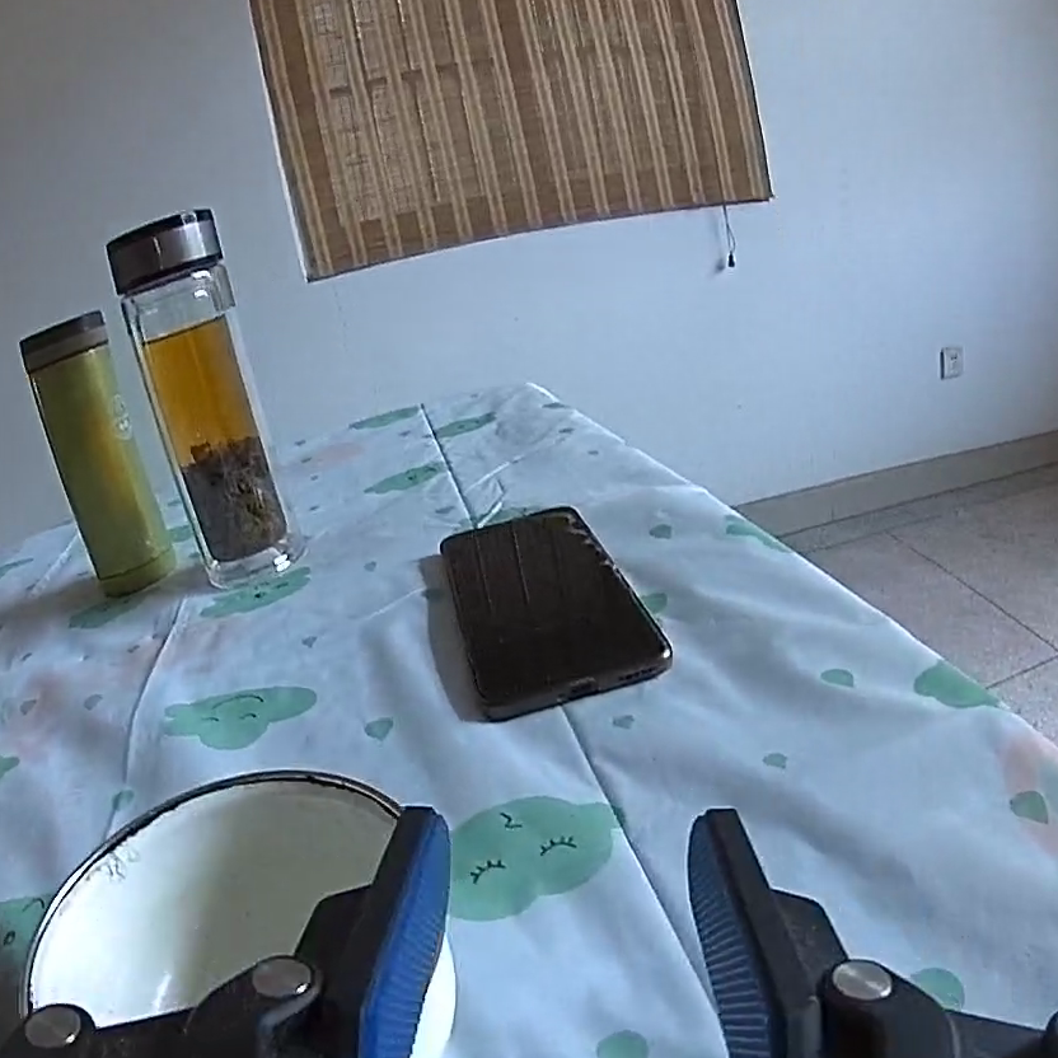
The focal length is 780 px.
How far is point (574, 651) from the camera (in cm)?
30.0
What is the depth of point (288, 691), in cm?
32.2
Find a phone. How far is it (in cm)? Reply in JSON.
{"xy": [551, 616], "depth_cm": 32.6}
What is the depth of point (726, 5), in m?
1.48
